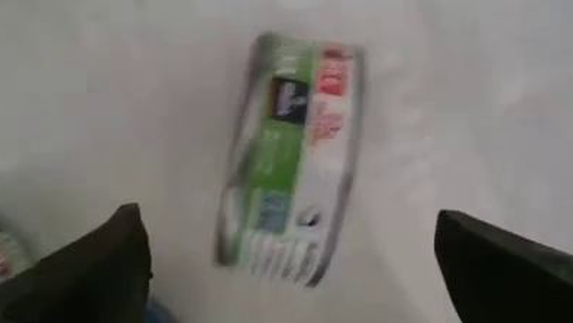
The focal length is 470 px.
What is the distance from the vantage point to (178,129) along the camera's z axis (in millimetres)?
208

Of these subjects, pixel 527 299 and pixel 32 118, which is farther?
pixel 32 118

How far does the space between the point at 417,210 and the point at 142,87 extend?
0.452 ft

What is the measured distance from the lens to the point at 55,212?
0.706 feet

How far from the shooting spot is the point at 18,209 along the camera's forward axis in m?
0.214

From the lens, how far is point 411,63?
0.205m

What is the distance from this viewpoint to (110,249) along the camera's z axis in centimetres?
8.0

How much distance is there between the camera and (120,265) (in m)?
0.083

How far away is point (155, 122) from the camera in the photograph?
0.207 m

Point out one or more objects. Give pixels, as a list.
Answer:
- green-labelled tin (291, 160)

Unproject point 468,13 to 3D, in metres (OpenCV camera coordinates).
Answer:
(0.077, -0.063, 0.201)

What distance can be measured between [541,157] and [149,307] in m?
0.194

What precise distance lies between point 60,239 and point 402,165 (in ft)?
0.544

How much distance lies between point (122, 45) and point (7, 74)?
5.4 centimetres

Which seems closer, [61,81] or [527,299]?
[527,299]

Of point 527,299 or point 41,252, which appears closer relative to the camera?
point 527,299

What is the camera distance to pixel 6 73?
0.198 metres

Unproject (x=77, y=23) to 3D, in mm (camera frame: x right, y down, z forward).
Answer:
(-91, -60, 194)
